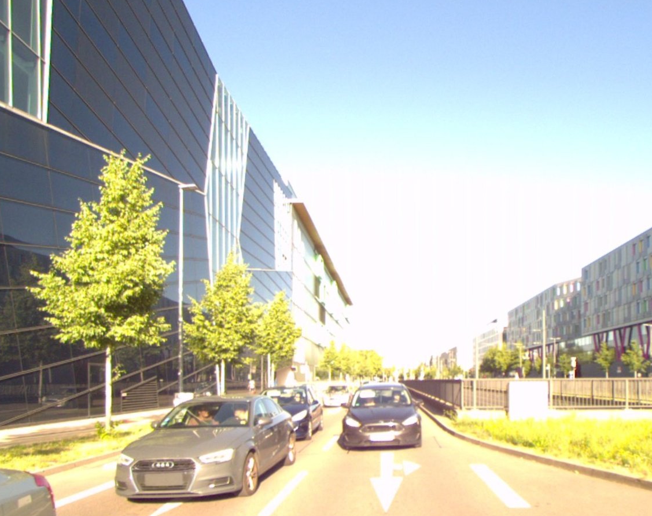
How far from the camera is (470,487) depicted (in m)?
7.21

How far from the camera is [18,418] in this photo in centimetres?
1726

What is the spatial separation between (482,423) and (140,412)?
56.6 ft

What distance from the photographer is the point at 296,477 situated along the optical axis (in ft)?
28.9

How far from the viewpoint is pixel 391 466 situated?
950cm

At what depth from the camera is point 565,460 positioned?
8.40 m

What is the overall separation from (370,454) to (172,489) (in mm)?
5710

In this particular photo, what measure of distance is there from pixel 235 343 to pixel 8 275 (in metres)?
8.48

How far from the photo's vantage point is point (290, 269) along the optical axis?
2486 inches

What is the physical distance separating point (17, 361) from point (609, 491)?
17592mm

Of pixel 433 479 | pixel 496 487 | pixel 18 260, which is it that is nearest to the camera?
pixel 496 487

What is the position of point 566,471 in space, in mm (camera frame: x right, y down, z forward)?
(3933, 3405, 7697)

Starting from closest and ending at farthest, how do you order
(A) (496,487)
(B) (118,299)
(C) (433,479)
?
(A) (496,487)
(C) (433,479)
(B) (118,299)

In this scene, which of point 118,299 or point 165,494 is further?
point 118,299

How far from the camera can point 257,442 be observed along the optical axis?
7649 mm

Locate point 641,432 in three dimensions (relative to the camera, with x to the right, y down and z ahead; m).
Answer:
(7.80, 4.17, 11.60)

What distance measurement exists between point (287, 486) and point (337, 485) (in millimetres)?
823

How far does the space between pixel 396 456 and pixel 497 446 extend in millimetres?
2329

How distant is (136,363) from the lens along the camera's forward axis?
25.1m

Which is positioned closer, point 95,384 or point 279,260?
point 95,384

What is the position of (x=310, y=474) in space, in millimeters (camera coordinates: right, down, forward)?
(-273, 3883, 9062)

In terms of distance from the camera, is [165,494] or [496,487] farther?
[496,487]

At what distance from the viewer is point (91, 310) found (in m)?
13.3
